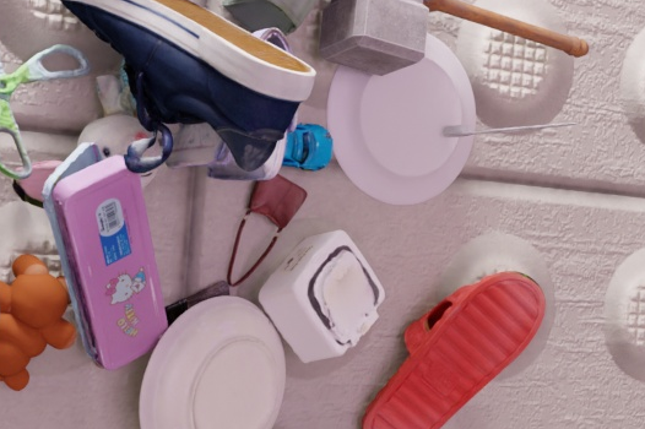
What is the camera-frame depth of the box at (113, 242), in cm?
97.2
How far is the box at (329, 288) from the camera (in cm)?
110.3
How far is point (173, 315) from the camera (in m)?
1.073
